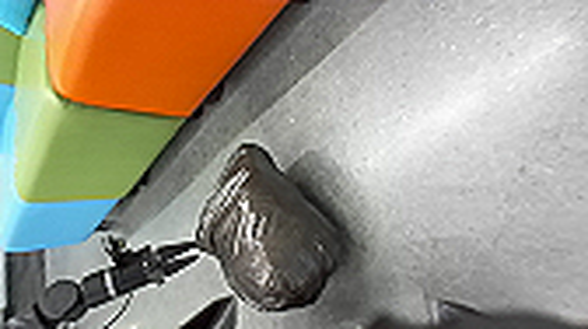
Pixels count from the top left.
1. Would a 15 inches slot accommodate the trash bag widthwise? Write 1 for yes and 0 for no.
1
